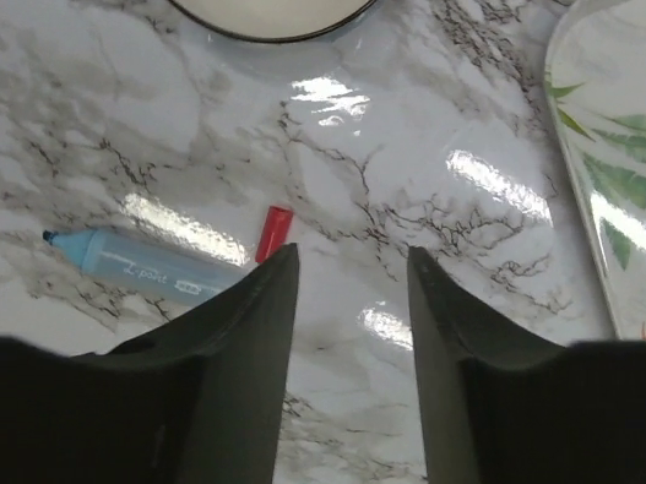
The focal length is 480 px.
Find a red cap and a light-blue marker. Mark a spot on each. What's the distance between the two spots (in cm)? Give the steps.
Red cap: at (278, 217), depth: about 25.0 cm
Light-blue marker: at (107, 255), depth: about 23.4 cm
Difference across the image: about 8.4 cm
Depth difference = 25.0 - 23.4 = 1.6 cm
Total distance = sqrt(difference across the image^2 + depth difference^2) = sqrt(8.4^2 + 1.6^2) = 8.6 cm
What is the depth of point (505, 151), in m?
0.264
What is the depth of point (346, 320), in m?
0.265
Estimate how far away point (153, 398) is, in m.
0.051
